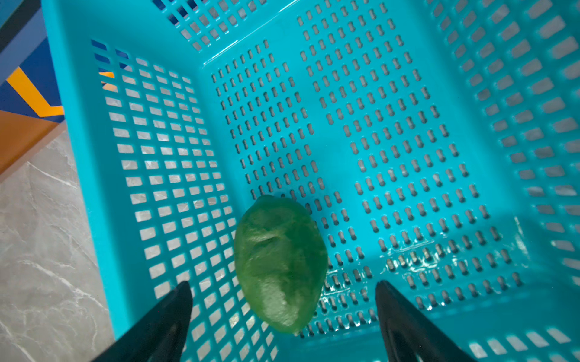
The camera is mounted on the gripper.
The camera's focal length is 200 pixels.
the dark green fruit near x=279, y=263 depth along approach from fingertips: 27 mm
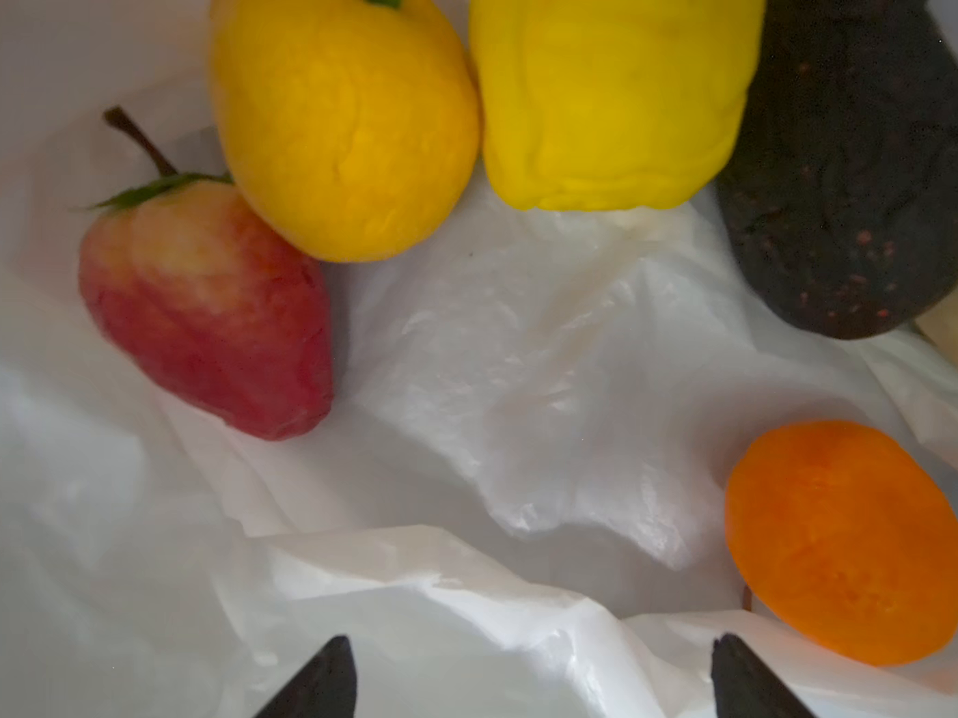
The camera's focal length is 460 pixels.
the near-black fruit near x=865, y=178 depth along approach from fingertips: 47 mm
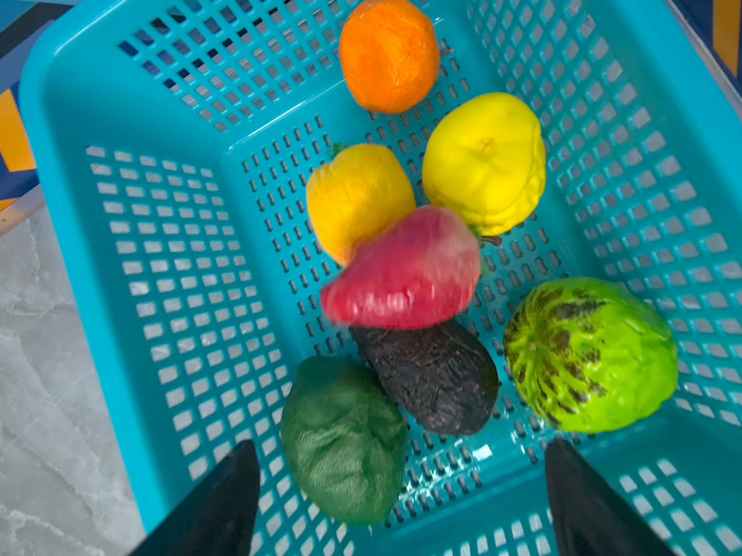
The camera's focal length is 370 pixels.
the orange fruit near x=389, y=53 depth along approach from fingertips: 163 mm
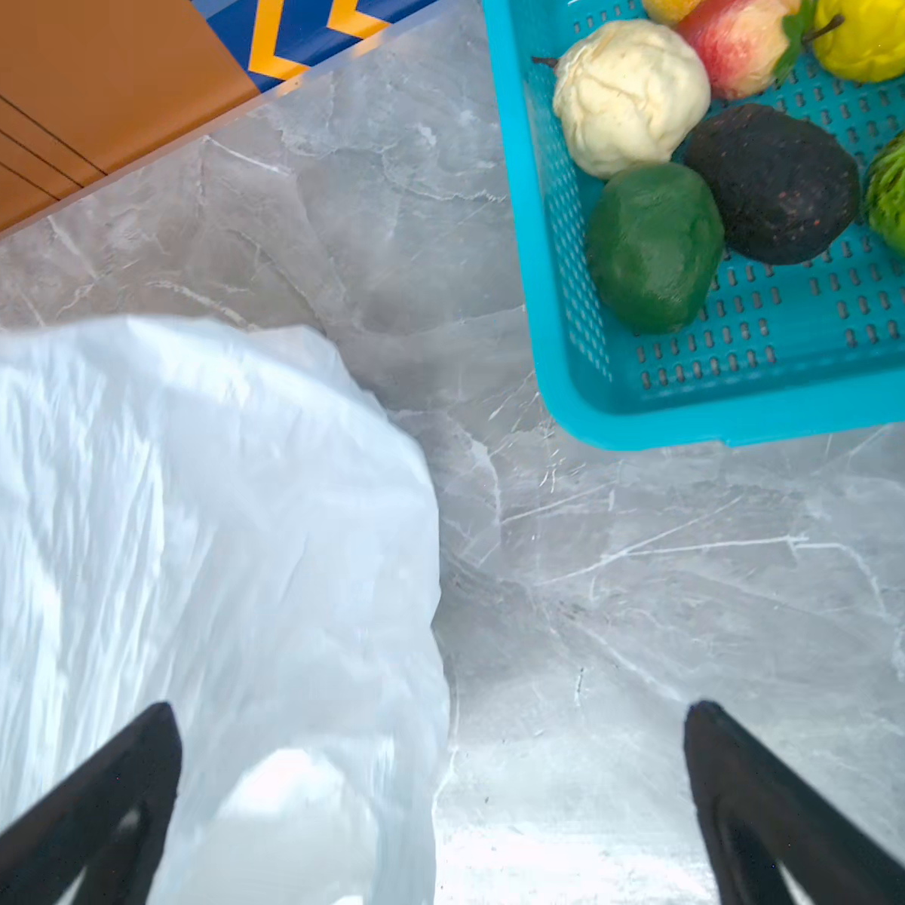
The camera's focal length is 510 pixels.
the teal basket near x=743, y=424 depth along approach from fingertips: 102 mm
